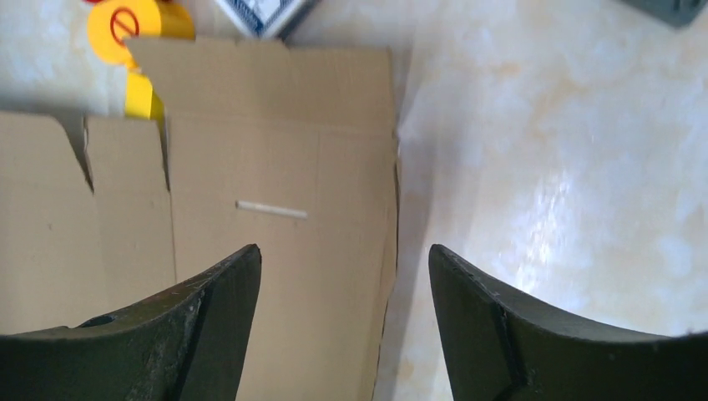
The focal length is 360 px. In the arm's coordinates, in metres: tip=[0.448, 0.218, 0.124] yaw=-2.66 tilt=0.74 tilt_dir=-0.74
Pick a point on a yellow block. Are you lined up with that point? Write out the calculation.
Yellow block: at (121, 18)
Going straight down, the gripper lands at: (390, 207)
Error right in the picture ~ -0.173 m
Error up in the picture ~ 0.121 m
Picture right, in the arm's axes = (cos(yaw), sin(yaw)) = (cos(-2.66), sin(-2.66)) = (-0.886, -0.463)
Picture up, in the arm's axes = (-sin(yaw), cos(yaw)) = (0.463, -0.886)
Move = error right * picture right + error up * picture up = -0.173 * (-0.886, -0.463) + 0.121 * (0.463, -0.886) = (0.209, -0.027) m
Goal = tip + move = (0.448, 0.218) + (0.209, -0.027) = (0.657, 0.191) m
Length of the move = sqrt(0.209**2 + (-0.027)**2) = 0.211 m
Lined up (within 0.02 m)? 0.211 >= 0.02, so no
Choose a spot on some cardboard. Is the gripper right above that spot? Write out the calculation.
Cardboard: at (281, 120)
Going straight down, the gripper lands at: (390, 207)
Error right in the picture ~ -0.077 m
Error up in the picture ~ 0.057 m
Picture right, in the arm's axes = (cos(yaw), sin(yaw)) = (cos(-2.66), sin(-2.66)) = (-0.886, -0.463)
Picture up, in the arm's axes = (-sin(yaw), cos(yaw)) = (0.463, -0.886)
Move = error right * picture right + error up * picture up = -0.077 * (-0.886, -0.463) + 0.057 * (0.463, -0.886) = (0.095, -0.015) m
Goal = tip + move = (0.448, 0.218) + (0.095, -0.015) = (0.543, 0.203) m
Length of the move = sqrt(0.095**2 + (-0.015)**2) = 0.096 m
Lined up (within 0.02 m)? 0.096 >= 0.02, so no
